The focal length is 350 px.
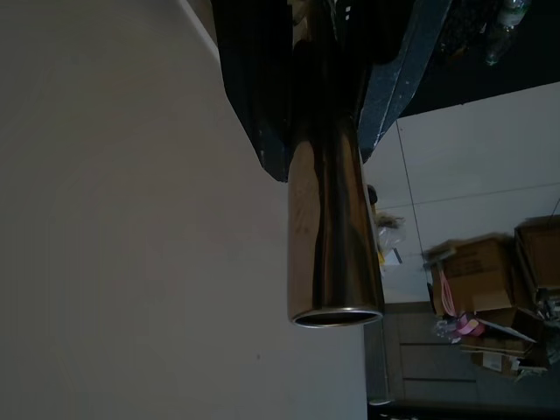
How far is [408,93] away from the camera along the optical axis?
0.228 ft

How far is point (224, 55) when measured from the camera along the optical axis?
0.068 meters

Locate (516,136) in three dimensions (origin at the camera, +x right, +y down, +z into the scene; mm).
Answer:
(655, -224, 953)

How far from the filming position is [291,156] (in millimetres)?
75

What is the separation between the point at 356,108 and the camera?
7.2 cm

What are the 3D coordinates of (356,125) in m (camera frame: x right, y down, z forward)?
(0.016, -0.020, 0.074)

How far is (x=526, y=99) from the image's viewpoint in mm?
860

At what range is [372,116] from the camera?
0.073 meters

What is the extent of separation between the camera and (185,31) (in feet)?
2.177

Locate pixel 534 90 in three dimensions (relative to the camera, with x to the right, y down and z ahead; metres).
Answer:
(0.621, -0.310, 0.841)

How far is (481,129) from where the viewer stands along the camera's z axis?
0.942 m

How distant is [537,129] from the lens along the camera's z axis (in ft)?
3.051
